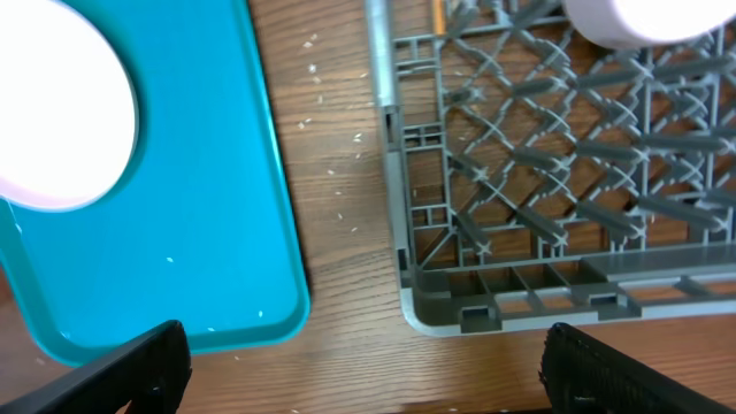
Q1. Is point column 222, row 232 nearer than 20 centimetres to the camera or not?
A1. No.

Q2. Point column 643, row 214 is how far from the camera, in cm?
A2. Around 32.6 centimetres.

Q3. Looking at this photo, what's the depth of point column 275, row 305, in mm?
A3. 382 millimetres.

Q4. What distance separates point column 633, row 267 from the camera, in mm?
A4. The camera is 312 millimetres from point column 633, row 267.

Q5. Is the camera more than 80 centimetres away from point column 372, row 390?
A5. No.

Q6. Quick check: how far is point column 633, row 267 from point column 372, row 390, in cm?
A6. Approximately 27.9 centimetres.

